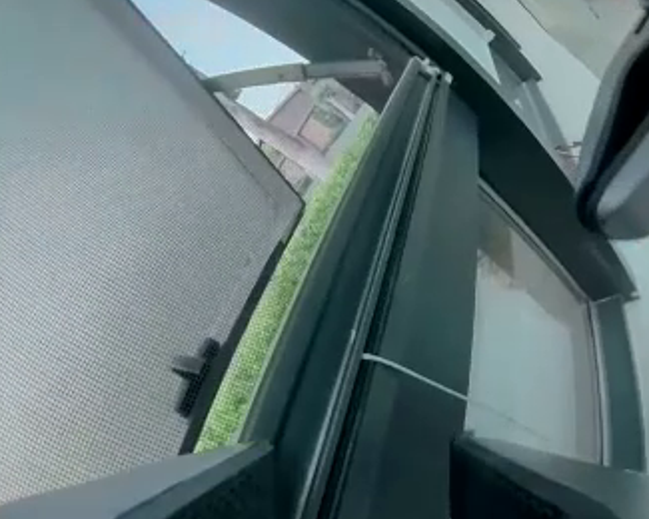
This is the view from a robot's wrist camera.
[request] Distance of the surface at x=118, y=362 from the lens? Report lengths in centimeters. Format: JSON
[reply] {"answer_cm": 35.3}
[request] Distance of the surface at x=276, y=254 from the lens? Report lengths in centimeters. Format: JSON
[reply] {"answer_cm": 56.5}
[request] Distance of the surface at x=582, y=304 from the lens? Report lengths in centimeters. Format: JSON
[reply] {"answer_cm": 60.9}
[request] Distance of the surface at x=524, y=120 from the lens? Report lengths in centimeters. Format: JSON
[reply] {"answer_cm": 40.6}
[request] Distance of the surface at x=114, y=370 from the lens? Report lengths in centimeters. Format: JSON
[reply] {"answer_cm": 34.6}
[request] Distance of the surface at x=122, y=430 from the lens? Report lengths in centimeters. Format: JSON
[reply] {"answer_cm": 32.9}
